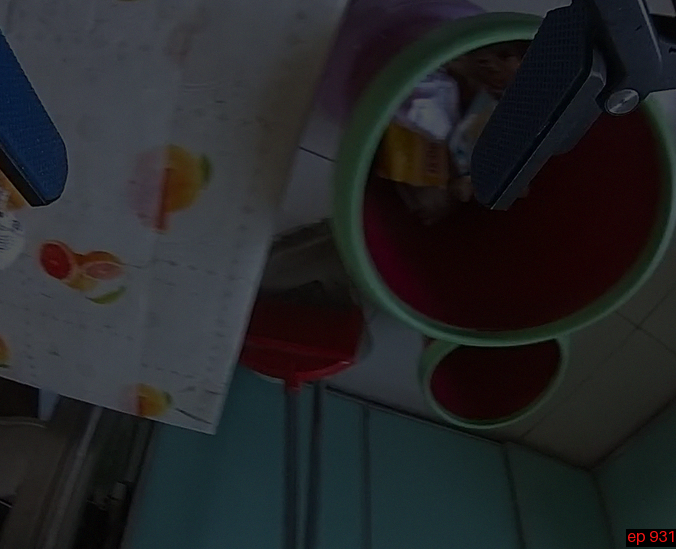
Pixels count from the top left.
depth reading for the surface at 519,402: 77.1 centimeters
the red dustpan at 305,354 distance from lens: 79.9 centimeters
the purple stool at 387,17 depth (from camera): 46.1 centimeters
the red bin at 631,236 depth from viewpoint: 32.3 centimeters
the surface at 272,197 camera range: 32.7 centimeters
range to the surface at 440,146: 41.8 centimeters
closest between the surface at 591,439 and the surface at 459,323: the surface at 459,323
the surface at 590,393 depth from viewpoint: 111.3 centimeters
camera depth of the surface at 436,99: 35.2 centimeters
